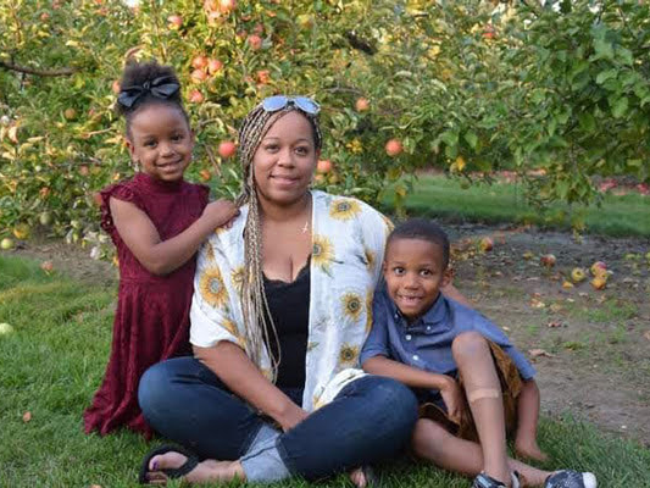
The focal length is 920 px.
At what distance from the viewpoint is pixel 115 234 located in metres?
3.13

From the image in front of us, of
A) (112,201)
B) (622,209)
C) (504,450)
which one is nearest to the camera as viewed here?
(504,450)

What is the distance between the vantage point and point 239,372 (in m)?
2.81

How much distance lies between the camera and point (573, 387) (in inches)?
147

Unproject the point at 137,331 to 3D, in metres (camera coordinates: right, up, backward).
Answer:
(-0.63, -0.29, -3.07)

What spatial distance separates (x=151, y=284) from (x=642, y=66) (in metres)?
2.37

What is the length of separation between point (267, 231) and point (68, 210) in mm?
2683

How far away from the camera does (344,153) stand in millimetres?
4762

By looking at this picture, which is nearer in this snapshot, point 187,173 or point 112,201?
point 112,201

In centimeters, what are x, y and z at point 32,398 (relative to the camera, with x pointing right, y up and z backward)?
(-114, -60, -356)

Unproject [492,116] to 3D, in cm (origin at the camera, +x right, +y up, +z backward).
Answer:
(80, 61, -440)

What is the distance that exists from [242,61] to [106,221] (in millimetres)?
1676

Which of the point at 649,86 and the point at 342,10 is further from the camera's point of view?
the point at 342,10

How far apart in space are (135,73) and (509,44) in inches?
93.7

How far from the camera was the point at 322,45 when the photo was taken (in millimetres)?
4859

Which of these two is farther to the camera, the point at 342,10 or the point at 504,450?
the point at 342,10

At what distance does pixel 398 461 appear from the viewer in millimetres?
2913

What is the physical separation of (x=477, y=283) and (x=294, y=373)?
2936mm

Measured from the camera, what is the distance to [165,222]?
305 centimetres

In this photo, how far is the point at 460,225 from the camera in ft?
26.5

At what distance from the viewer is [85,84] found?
18.8ft

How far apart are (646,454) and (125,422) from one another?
176 centimetres

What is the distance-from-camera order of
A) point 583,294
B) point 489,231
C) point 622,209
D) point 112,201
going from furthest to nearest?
1. point 622,209
2. point 489,231
3. point 583,294
4. point 112,201
